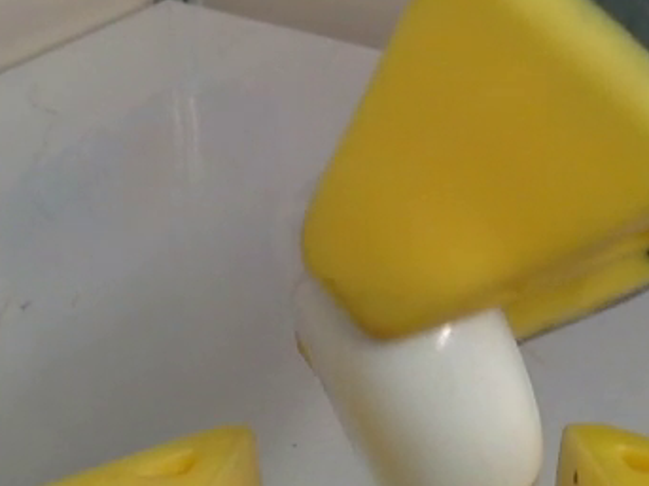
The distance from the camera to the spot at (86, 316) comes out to 15.9 inches.
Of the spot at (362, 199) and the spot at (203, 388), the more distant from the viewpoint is the spot at (203, 388).
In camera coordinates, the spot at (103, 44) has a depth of 26.7 inches.
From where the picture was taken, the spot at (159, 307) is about 16.2 inches away.
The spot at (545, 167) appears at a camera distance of 2.4 inches.
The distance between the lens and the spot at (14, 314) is 16.0 inches.
